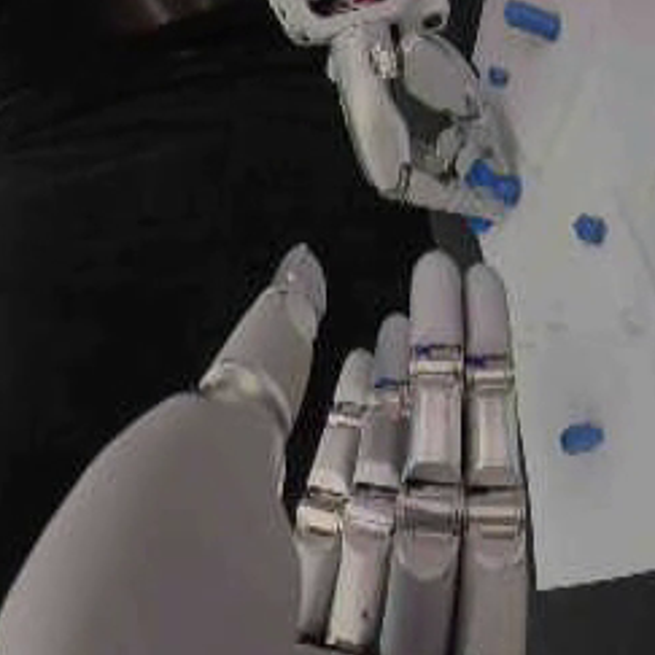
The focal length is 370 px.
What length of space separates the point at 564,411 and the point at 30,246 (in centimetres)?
122.5

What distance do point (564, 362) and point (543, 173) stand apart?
0.115m

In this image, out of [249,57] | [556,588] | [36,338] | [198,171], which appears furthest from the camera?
[249,57]

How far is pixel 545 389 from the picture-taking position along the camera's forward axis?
263mm

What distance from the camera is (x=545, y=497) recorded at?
0.248m

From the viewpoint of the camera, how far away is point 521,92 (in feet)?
0.865

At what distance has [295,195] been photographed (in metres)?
0.943

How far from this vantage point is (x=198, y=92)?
1169mm

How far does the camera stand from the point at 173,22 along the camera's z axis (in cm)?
107.7

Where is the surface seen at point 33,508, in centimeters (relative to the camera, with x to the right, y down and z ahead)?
(-59.5, 27.3, 54.2)

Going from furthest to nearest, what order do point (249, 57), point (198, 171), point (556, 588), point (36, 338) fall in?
point (249, 57) > point (198, 171) > point (36, 338) > point (556, 588)

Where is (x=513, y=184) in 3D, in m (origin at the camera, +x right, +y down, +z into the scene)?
(0.160, -0.102, 0.299)

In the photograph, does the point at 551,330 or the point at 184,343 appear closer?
the point at 551,330

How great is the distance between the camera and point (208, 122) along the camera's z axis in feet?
3.568

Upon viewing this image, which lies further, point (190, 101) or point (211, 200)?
point (190, 101)

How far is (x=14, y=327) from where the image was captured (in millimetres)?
731

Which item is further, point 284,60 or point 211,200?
point 284,60

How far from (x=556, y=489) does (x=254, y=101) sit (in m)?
1.207

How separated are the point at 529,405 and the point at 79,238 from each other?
3.464 feet

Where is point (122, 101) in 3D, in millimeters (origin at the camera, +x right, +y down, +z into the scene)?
(-712, -717, 1166)

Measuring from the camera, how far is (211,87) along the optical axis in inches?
46.66

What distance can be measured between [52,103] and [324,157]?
3.498 ft

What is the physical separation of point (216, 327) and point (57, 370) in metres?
0.389
